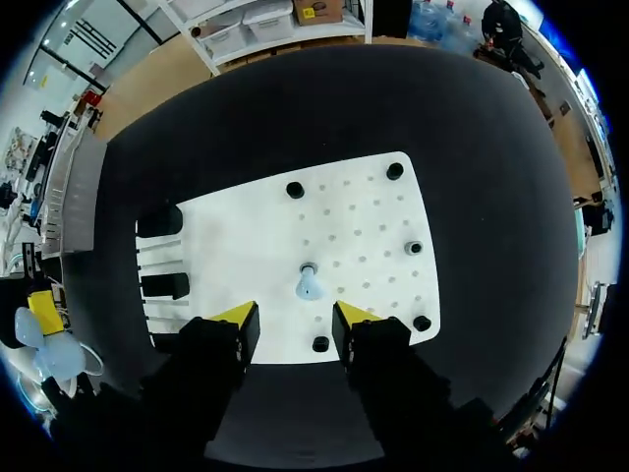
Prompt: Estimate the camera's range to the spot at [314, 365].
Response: 5.8 inches.

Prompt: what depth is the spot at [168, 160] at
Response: 8.0 inches.

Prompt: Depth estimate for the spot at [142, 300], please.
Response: 7.4 inches.

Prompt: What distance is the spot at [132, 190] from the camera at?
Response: 8.4 inches.

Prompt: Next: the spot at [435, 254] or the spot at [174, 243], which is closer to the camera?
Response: The spot at [435, 254].

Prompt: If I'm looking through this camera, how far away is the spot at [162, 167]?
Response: 8.0 inches.

